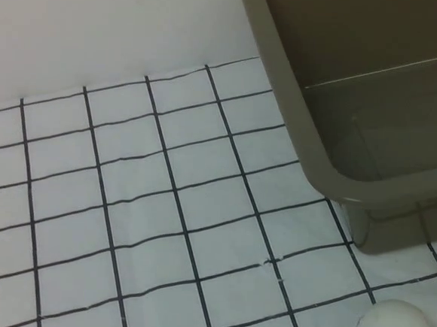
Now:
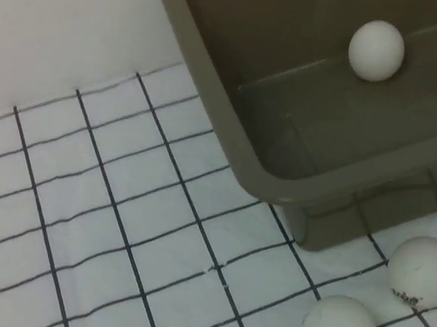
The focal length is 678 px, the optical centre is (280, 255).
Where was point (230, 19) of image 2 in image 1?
[308, 18]
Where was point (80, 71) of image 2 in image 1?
[153, 58]
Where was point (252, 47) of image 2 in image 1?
[326, 48]
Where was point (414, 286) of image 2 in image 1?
out of view
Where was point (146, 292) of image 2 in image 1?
[201, 278]
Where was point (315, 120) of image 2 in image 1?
[382, 126]
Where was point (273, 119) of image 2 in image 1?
[340, 121]
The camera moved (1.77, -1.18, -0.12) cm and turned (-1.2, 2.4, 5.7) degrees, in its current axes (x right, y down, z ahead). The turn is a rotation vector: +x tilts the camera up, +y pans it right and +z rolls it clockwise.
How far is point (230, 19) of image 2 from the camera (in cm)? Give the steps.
Same point in image 1: (308, 18)
Lens distortion: small
Without the rotation = (308, 18) rotated by (1.2, -2.4, -5.7) degrees = (255, 2)
Disparity in x = 255 - 230 = 25 px
Pixels from centre = 255 - 280 = -25 px
Depth = (focal length * move right - pixels from centre * move ahead) / disparity = (678 * 1.77 - (-25) * (-0.12)) / 25 = (1200.06 - 3) / 25 = 1197.06 / 25 = 47.9 cm
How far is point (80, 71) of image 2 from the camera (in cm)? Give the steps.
Same point in image 1: (153, 58)
Lens distortion: small
Without the rotation = (153, 58) rotated by (1.2, -2.4, -5.7) degrees = (102, 56)
Disparity in x = 102 - 80 = 22 px
Pixels from centre = 102 - 280 = -178 px
Depth = (focal length * move right - pixels from centre * move ahead) / disparity = (678 * 1.77 - (-178) * (-0.12)) / 22 = (1200.06 - 21.36) / 22 = 1178.7 / 22 = 53.6 cm
